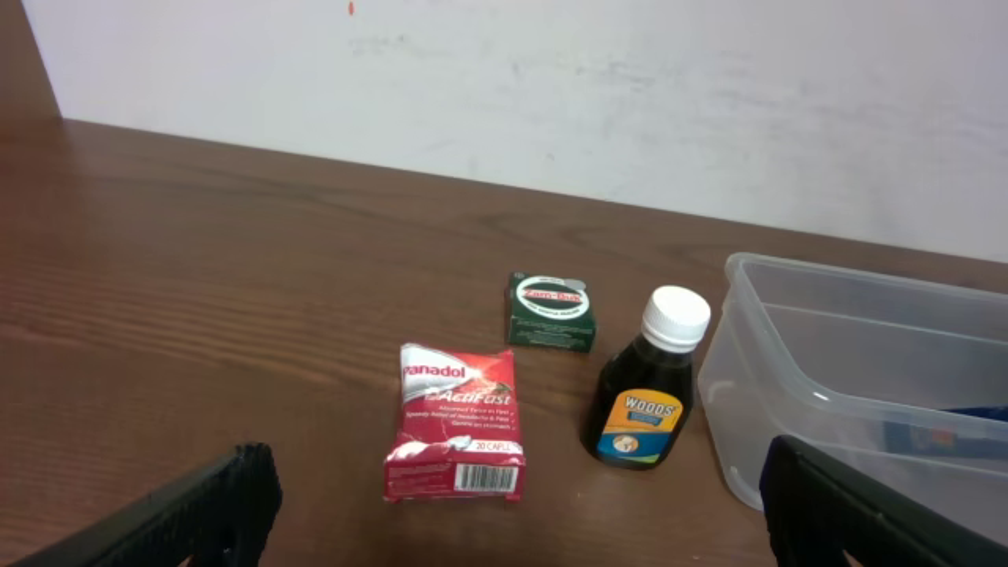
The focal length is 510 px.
Which item is narrower across in real life, the bottle or the white cap at pixel (678, 314)? Answer in JSON.
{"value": "white cap"}
Ignoring left and right, is the small green box at pixel (552, 317) up or down from the bottle in the picture? Answer in JSON.
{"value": "up"}
To get to the container at pixel (852, 352) in this view, which way must the small green box at pixel (552, 317) slide, left or right? Answer in JSON.
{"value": "right"}
With respect to the white cap at pixel (678, 314), is the container at pixel (852, 352) on the right or the left as seen in the photo? Answer in JSON.
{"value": "right"}
Which way, closer to the camera or farther from it, must the white cap at pixel (678, 314) be carried to arrive at the container at pixel (852, 352)? Answer in JSON.
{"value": "farther"}
